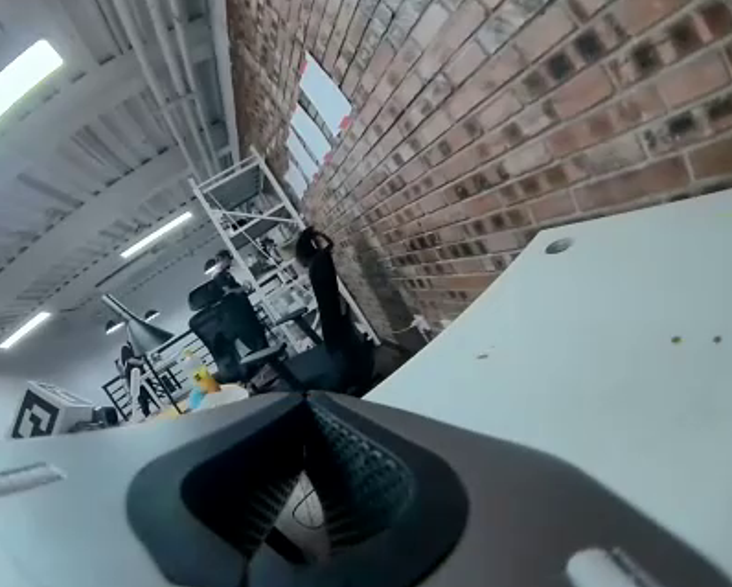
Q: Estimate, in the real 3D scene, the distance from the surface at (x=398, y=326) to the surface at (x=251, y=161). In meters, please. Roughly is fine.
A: Roughly 1.77 m in a straight line.
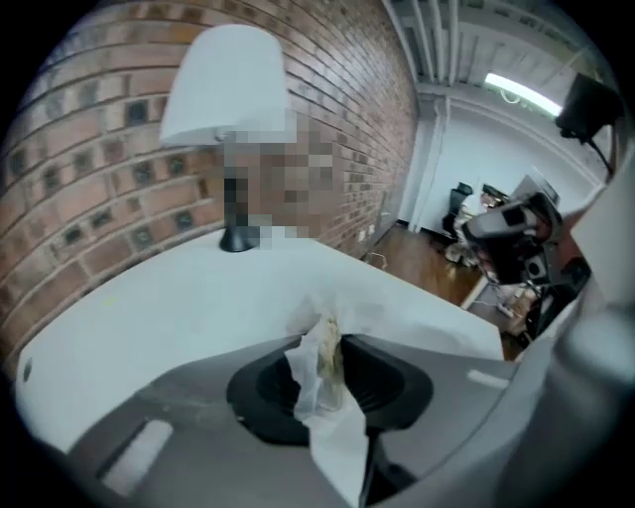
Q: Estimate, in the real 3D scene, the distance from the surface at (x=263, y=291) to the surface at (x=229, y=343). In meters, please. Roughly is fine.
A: Roughly 0.08 m in a straight line.
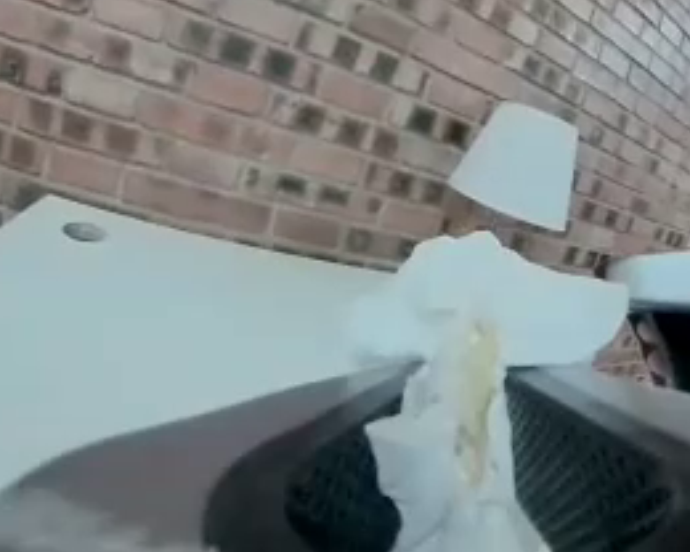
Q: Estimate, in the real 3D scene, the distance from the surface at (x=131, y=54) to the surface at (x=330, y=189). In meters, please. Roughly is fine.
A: Roughly 0.37 m in a straight line.
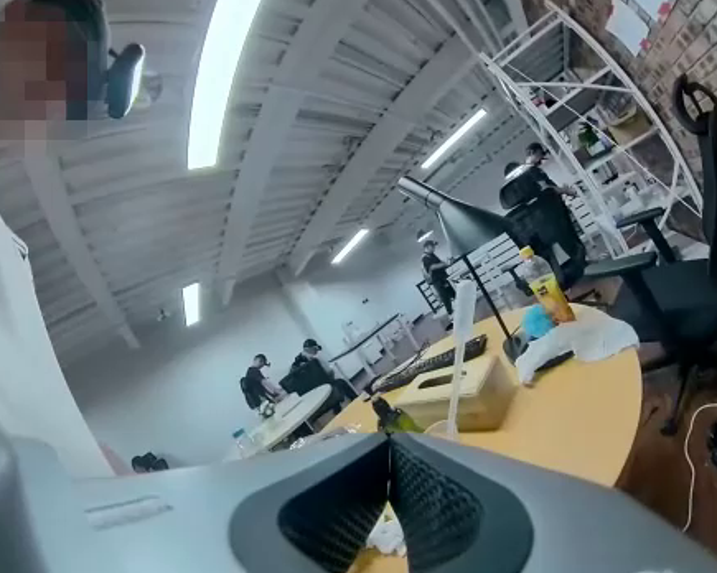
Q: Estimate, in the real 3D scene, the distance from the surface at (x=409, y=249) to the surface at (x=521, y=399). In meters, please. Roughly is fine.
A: Roughly 4.77 m in a straight line.
